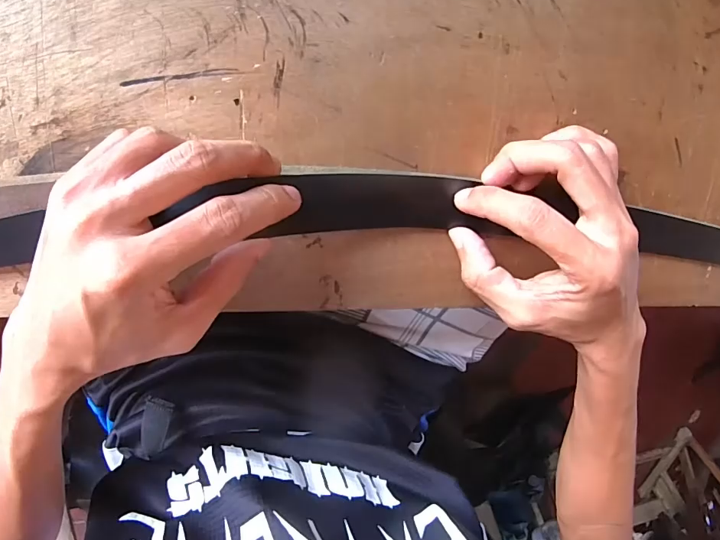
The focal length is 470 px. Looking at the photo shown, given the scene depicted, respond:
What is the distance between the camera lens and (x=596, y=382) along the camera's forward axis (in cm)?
27.4

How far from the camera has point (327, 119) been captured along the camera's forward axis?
0.224 meters

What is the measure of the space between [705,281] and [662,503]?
2.205m

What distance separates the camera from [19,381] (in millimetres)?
185

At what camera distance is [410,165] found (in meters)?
0.240

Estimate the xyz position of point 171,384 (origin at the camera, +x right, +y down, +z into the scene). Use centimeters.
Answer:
(-16.8, 10.0, 38.8)

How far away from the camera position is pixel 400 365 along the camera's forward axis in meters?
0.436

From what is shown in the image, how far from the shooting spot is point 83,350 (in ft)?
0.570

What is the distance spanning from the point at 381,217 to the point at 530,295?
3.53 inches

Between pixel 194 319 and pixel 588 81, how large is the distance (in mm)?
242

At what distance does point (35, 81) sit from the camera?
184 mm

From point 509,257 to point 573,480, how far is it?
0.208m

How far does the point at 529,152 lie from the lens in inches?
8.52

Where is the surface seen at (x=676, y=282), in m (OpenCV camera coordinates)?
(0.247, 0.003, 0.306)

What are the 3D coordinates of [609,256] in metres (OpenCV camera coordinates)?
(0.117, -0.009, 0.199)

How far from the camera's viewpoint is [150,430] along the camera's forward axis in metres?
0.327
